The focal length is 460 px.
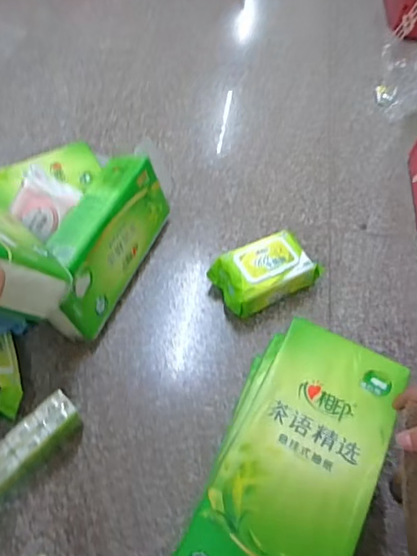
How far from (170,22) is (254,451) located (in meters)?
1.447

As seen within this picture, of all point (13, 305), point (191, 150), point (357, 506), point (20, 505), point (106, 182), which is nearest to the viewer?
point (357, 506)

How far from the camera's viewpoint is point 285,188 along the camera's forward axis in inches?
44.77

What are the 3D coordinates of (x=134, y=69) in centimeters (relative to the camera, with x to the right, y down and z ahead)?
(-22.6, -63.7, 136.2)

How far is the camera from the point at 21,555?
0.709 metres

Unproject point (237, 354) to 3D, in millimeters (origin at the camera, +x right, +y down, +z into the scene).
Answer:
(53, 144, 902)

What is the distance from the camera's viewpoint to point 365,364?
1.963 feet

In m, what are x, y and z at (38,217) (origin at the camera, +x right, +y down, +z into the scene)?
(-0.326, -0.117, 0.864)

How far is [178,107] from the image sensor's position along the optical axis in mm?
1270

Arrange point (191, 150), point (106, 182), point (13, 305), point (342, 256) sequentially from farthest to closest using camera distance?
1. point (191, 150)
2. point (342, 256)
3. point (106, 182)
4. point (13, 305)

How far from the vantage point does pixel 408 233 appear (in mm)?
1075

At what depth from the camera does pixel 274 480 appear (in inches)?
20.45

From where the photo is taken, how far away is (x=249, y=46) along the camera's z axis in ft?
4.761

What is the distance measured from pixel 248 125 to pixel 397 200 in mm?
427

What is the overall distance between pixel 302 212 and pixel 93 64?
78.6 centimetres

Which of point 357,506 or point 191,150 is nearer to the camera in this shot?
point 357,506

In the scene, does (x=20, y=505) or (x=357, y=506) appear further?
(x=20, y=505)

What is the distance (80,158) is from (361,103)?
825 mm

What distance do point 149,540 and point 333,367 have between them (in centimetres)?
40.0

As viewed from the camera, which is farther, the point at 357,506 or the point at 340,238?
the point at 340,238

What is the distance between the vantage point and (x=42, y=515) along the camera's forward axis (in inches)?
29.11

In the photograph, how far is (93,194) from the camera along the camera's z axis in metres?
0.899

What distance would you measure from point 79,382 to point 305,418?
1.500ft
